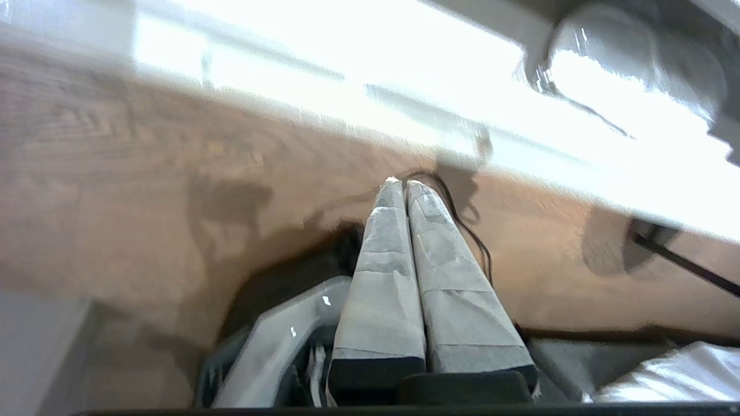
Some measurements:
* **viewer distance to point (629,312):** 146.8 cm.
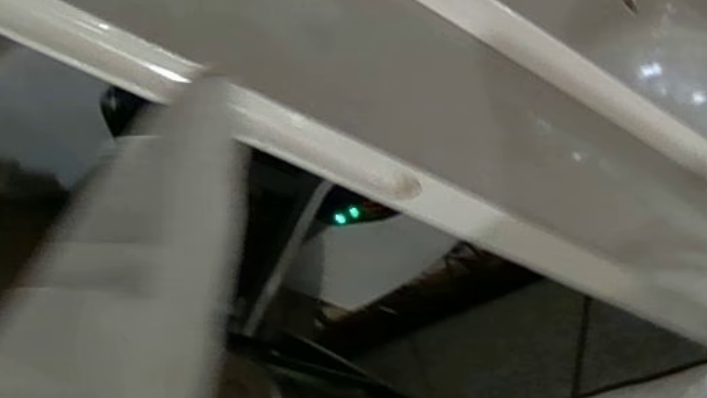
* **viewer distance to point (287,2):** 20.8 cm.
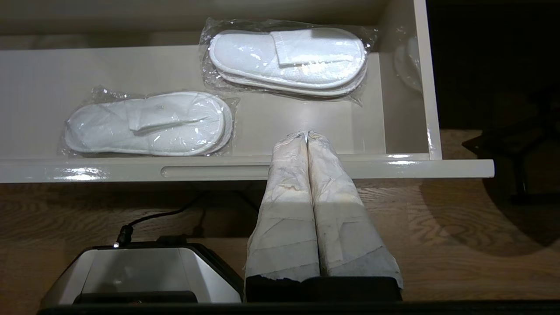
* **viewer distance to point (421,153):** 35.0 cm.
